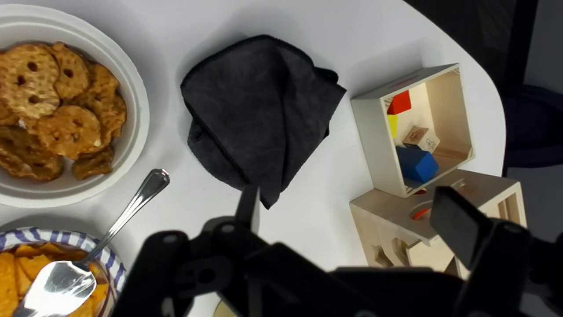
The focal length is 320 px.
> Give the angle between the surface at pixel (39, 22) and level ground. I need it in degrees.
50
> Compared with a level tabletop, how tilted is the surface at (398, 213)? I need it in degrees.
90
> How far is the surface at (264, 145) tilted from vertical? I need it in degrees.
79
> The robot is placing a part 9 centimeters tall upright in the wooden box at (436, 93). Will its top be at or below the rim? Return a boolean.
false
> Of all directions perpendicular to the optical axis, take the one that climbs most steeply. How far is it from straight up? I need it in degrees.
66
